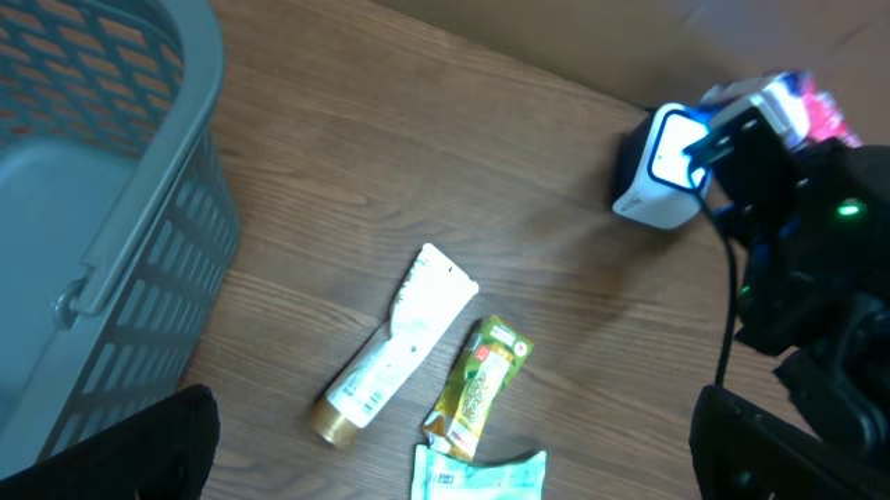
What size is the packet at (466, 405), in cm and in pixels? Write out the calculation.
Physical span: about 13.6 cm
Endpoints: (441, 452), (510, 326)
Apparent span = sqrt((510 - 441)^2 + (452 - 326)^2) = 144 px
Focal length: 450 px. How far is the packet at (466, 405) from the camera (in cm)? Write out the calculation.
Distance from the camera = focal length * physical span / apparent span = 450 * 13.6 / 144 = 42.5 cm
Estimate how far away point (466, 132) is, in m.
0.548
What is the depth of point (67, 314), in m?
0.184
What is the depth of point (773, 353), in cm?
29.6
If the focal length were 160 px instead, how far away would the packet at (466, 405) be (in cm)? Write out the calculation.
Distance from the camera = focal length * physical span / apparent span = 160 * 13.6 / 144 = 15.1 cm
